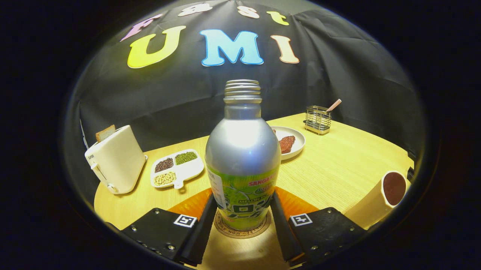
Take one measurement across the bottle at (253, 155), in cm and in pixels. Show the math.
Actual size ≈ 5.7 cm
Edge pixels: (205, 151), (280, 158)
Apparent size = √((280 - 205)² + (158 - 151)²) = 75 px
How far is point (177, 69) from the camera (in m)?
0.391
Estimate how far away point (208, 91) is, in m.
0.494
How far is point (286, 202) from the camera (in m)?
0.099
